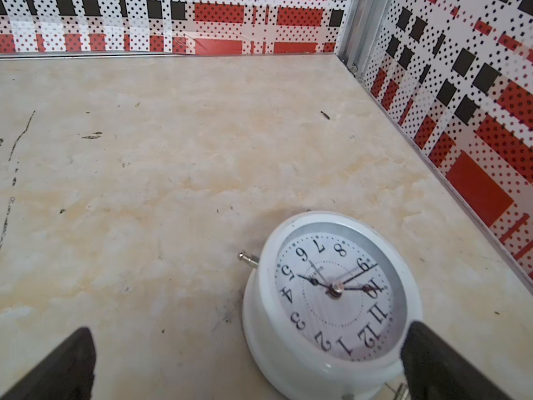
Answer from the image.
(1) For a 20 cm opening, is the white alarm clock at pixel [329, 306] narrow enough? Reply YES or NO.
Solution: YES
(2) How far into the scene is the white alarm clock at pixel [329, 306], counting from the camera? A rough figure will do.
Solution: 15 cm
